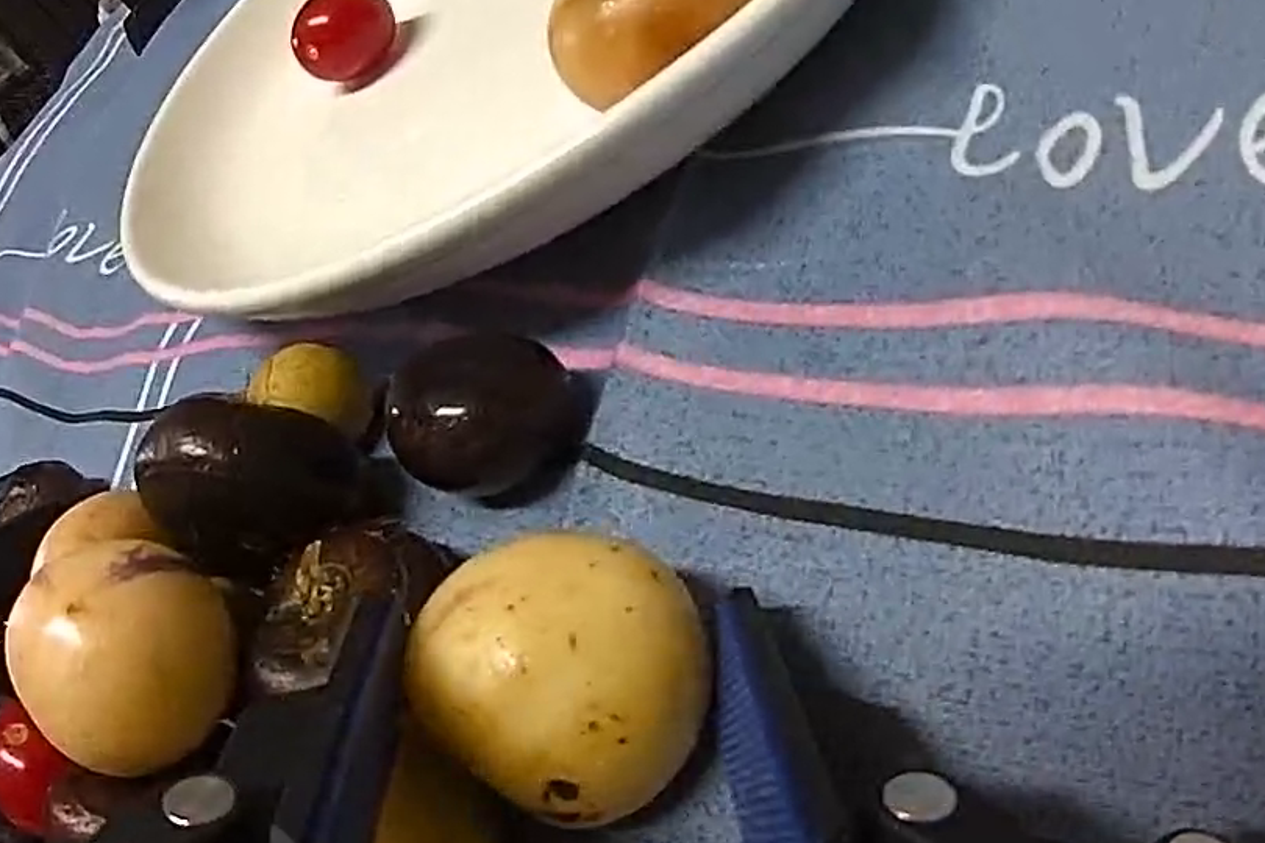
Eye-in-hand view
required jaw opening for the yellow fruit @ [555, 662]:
3.7 centimeters
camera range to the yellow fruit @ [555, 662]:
10.6 centimeters
